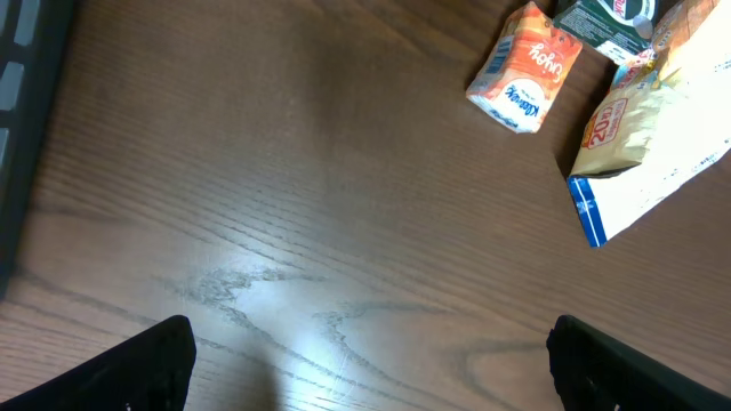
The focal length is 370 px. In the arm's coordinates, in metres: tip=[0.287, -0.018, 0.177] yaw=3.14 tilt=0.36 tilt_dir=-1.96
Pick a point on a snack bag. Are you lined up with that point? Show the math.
Snack bag: pixel (514, 89)
Where the gripper would land: (330, 222)
Offset right in the picture ≈ 0.121 m
Offset up in the picture ≈ 0.094 m
Picture right, in the arm's axes = (cos(yaw), sin(yaw)) = (cos(3.14), sin(3.14)) = (-1.000, 0.002)
Picture up, in the arm's axes = (-sin(yaw), cos(yaw)) = (-0.002, -1.000)
Move = offset right × picture right + offset up × picture up = 0.121 × (-1.000, 0.002) + 0.094 × (-0.002, -1.000) = (-0.121, -0.094) m
Goal = tip + move = (0.287, -0.018) + (-0.121, -0.094) = (0.166, -0.112) m
Distance to move = √((-0.121)² + (-0.094)²) = 0.153 m
Lined up (within 0.02 m)? 0.153 ≥ 0.02, so no
